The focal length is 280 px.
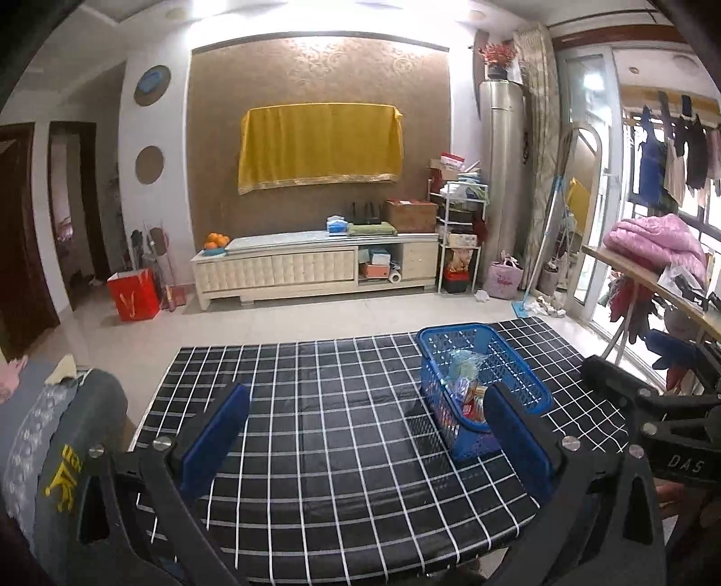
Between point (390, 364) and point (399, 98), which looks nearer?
point (390, 364)

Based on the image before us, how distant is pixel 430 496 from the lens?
0.338 m

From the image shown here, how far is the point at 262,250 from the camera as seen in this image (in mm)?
1652

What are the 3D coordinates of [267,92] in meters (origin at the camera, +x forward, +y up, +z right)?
(1.449, 1.480, -0.683)

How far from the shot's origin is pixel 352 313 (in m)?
1.715

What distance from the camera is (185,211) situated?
5.536 ft

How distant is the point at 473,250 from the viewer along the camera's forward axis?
6.229 feet

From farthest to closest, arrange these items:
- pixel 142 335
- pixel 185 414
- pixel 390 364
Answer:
pixel 142 335 > pixel 390 364 > pixel 185 414

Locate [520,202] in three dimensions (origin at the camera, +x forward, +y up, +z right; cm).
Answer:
(179.2, 76.4, 120.5)

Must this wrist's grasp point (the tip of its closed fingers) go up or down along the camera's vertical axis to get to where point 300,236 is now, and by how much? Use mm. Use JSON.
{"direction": "up", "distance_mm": 479}

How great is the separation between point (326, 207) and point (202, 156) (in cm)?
105.4

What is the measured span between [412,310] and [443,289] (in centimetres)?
41.3

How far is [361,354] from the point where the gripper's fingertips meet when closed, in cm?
55.0

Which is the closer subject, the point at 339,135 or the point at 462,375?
the point at 462,375

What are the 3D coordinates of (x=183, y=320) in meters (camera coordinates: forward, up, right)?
(1.586, -0.129, -1.233)

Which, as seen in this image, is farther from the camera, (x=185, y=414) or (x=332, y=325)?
(x=332, y=325)

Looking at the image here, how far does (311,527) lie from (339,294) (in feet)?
5.582

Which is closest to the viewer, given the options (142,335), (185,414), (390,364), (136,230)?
(185,414)

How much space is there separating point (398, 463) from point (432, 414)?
13.1cm

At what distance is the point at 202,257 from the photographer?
1605 mm

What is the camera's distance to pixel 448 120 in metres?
1.763

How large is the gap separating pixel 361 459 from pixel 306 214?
181.3cm

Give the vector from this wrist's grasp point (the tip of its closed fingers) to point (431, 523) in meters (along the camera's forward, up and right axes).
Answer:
(0.166, -0.285, 0.096)

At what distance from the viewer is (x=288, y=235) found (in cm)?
188.5

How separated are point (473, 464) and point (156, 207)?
237.3cm

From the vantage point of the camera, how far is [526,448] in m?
0.071

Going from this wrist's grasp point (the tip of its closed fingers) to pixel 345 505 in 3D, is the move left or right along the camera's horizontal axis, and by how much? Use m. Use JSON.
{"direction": "left", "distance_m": 0.028}
